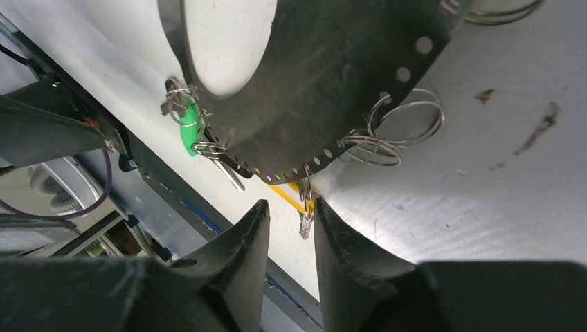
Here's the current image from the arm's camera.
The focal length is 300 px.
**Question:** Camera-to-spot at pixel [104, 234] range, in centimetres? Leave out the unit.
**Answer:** 245.0

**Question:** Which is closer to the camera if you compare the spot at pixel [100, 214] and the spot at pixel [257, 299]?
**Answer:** spot at pixel [257, 299]

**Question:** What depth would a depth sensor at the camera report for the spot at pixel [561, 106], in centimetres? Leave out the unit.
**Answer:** 7.2

